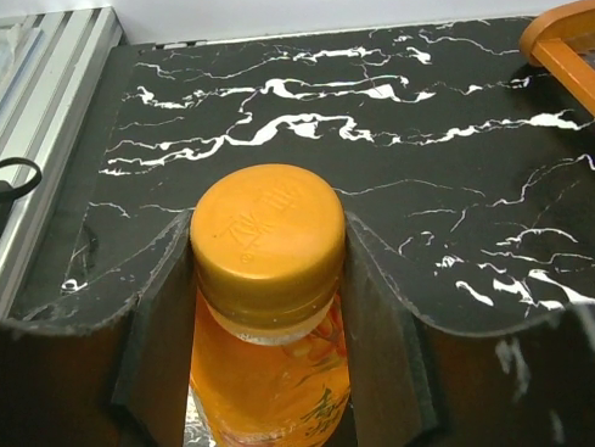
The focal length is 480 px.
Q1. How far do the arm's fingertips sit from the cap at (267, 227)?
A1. I estimate 0.037 meters.

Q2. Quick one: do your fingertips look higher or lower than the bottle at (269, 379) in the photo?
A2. In the photo, the fingertips appear higher than the bottle at (269, 379).

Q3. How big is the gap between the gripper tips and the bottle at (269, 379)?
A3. approx 0.045 meters

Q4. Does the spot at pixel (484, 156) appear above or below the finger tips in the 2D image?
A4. The spot at pixel (484, 156) appears above the finger tips in the 2D image.

